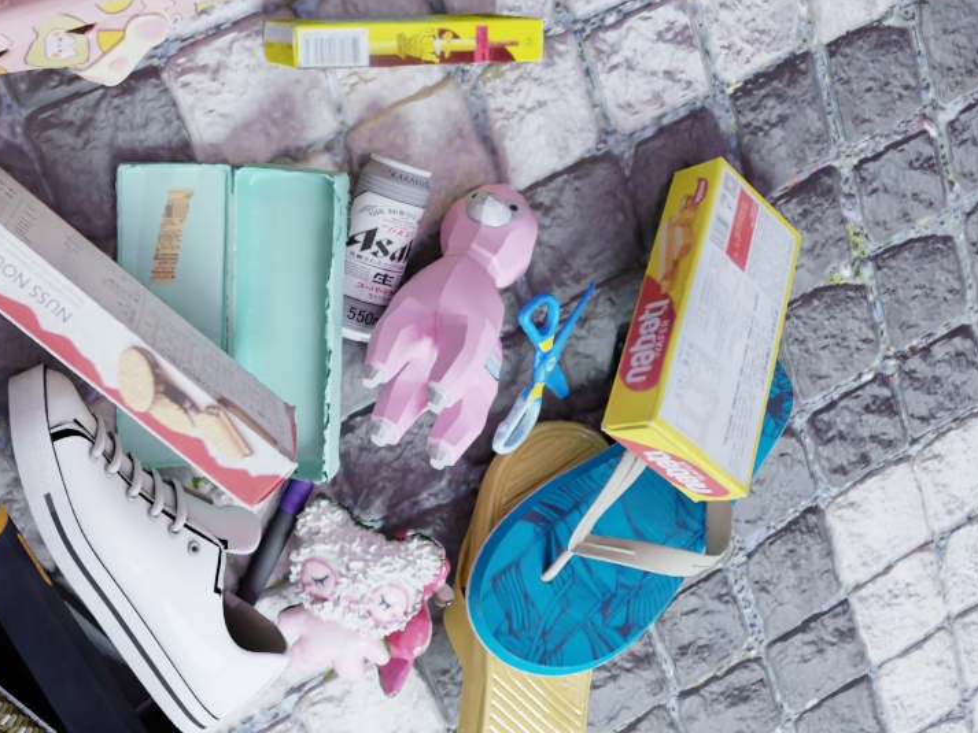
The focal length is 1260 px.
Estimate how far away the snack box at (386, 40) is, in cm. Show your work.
Edges: (262, 46), (544, 37)
Physical size ≈ 16.0 cm
Size in pixels = sqrt((544 - 262)^2 + (46 - 37)^2) = 282 px
Distance = focal length * physical size / size in pixels = 1260 * 16.0 / 282 = 71.5 cm
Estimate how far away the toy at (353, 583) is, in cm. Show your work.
Edges: (351, 516), (290, 671)
Physical size ≈ 10.2 cm
Size in pixels = sqrt((351 - 290)^2 + (671 - 516)^2) = 167 px
Distance = focal length * physical size / size in pixels = 1260 * 10.2 / 167 = 77.0 cm
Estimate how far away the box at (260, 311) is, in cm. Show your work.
Edges: (291, 167), (291, 477)
Physical size ≈ 18.0 cm
Size in pixels = 477 - 167 = 310 px
Distance = focal length * physical size / size in pixels = 1260 * 18.0 / 310 = 73.2 cm
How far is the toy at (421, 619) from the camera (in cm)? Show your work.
Edges: (417, 532), (396, 695)
Physical size ≈ 10.5 cm
Size in pixels = sqrt((417 - 396)^2 + (695 - 532)^2) = 164 px
Distance = focal length * physical size / size in pixels = 1260 * 10.5 / 164 = 80.7 cm
